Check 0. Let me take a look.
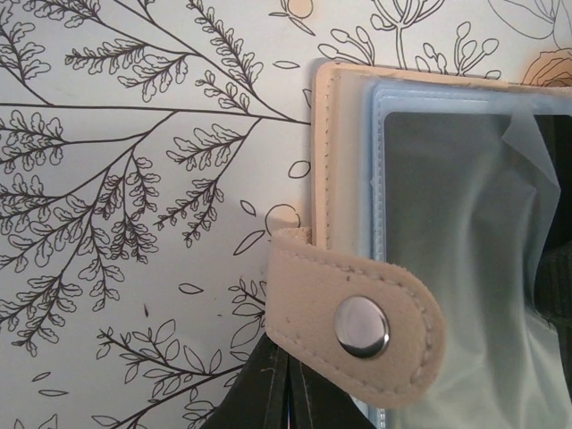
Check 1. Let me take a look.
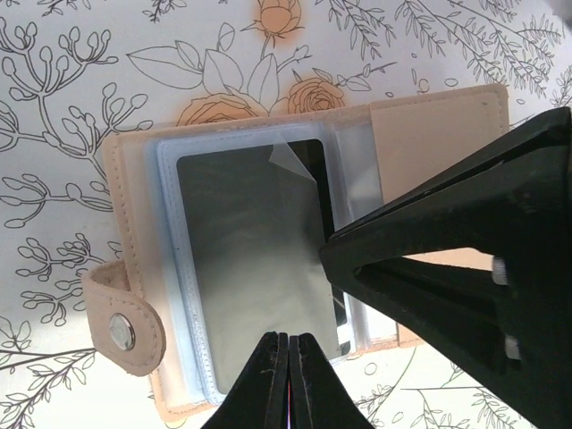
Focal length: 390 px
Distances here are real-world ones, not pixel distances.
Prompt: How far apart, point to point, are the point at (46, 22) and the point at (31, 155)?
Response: 4.3 centimeters

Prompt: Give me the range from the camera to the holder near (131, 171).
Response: 12.8 centimeters

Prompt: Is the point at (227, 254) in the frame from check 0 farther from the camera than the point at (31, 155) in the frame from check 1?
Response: No

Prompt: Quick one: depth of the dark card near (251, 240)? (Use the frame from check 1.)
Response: 13.8 centimeters

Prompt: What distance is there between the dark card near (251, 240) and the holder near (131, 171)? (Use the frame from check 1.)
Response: 4.7 centimeters

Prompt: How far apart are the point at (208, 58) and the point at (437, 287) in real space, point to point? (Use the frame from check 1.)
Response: 11.1 centimeters

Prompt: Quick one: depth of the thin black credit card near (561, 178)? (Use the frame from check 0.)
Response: 11.2 centimeters

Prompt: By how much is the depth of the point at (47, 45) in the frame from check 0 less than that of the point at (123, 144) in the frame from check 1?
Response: 4.3 centimeters

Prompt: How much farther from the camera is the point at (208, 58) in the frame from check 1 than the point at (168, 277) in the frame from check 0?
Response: 4.9 centimeters

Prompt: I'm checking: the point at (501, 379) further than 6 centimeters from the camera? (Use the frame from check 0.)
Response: Yes

